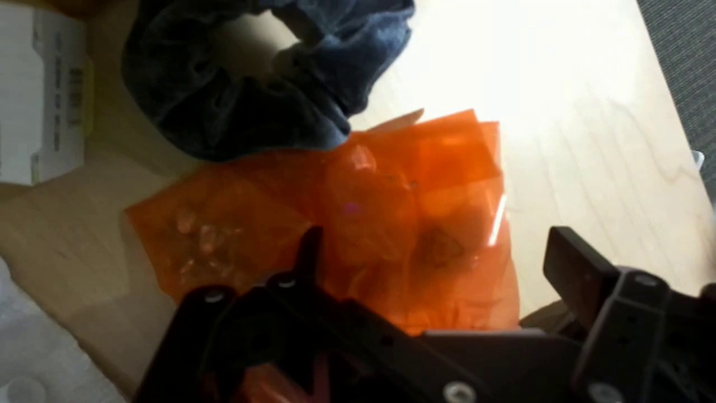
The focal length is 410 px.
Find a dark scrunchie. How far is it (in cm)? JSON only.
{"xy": [369, 56], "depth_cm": 13.9}
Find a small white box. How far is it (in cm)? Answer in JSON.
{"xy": [45, 95], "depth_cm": 11.9}
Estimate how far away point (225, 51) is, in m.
0.154
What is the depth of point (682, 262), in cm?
21.8
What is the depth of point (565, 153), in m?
0.190
